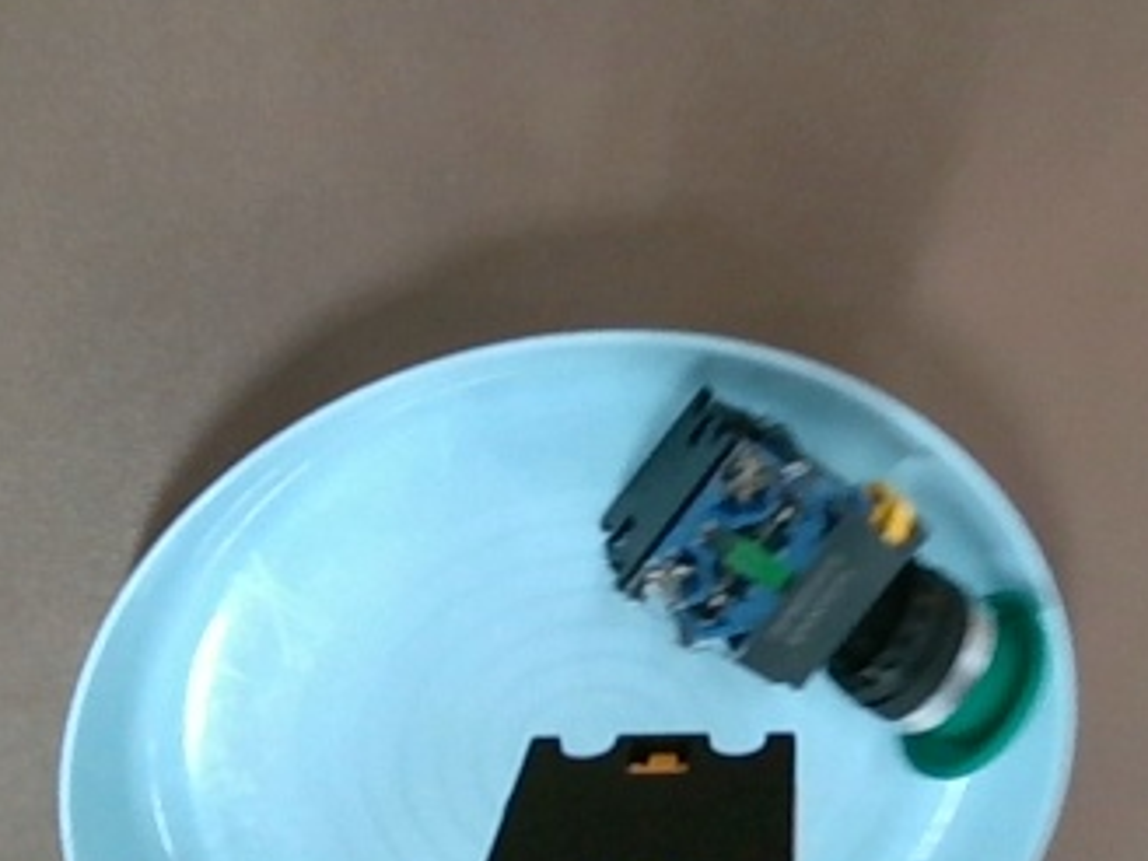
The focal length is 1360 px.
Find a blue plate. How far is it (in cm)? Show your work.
Pixel: (323, 670)
Edges: (64, 761), (1068, 641)
Size in the image = √((1068 - 64)² + (761 - 641)²) = 1011 px
Actual size ≈ 17.7 cm
Depth = focal length · actual size / size in the image = 1360 · 17.7 / 1011 = 23.8 cm
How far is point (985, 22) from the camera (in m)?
0.23
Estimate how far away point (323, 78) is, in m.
0.21
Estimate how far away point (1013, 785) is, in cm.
27.8
